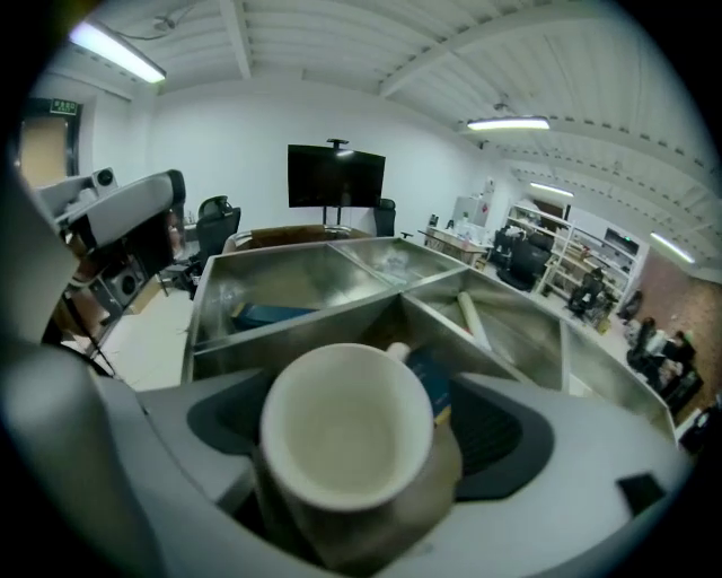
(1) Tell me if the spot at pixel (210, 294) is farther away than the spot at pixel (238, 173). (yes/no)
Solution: No.
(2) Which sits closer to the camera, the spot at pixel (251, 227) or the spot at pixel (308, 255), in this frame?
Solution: spot at pixel (308, 255)
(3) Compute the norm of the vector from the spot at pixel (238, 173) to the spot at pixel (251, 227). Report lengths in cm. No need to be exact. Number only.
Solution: 85
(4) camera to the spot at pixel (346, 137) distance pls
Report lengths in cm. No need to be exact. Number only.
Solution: 211
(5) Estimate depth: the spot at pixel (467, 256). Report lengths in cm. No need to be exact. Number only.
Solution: 321
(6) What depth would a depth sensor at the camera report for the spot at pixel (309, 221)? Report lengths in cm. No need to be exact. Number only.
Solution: 264
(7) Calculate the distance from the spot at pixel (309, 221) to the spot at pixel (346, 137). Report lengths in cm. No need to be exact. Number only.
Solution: 148
